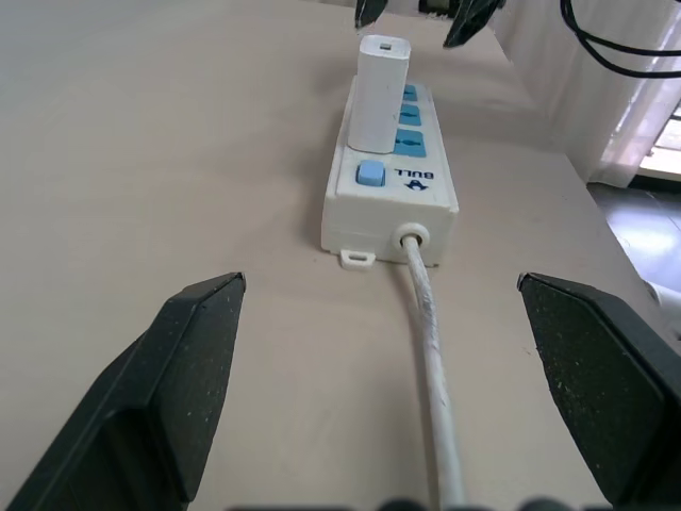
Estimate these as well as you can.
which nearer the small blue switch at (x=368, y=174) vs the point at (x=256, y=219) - The small blue switch at (x=368, y=174)
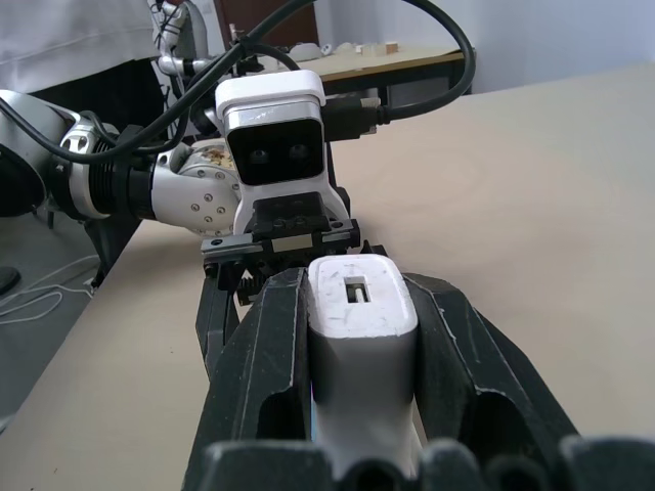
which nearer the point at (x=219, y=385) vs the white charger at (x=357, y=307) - The point at (x=219, y=385)
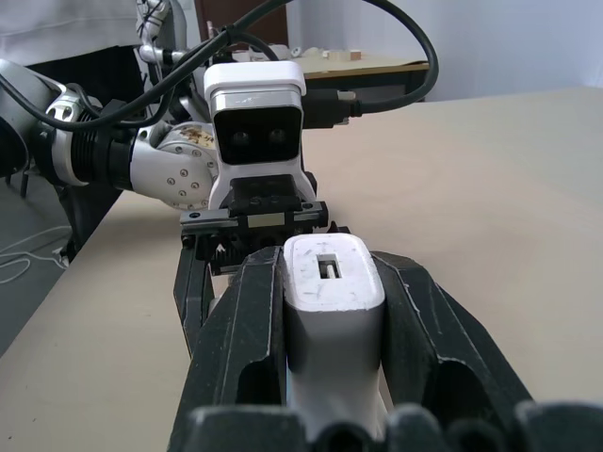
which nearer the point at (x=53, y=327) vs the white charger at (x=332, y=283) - The white charger at (x=332, y=283)
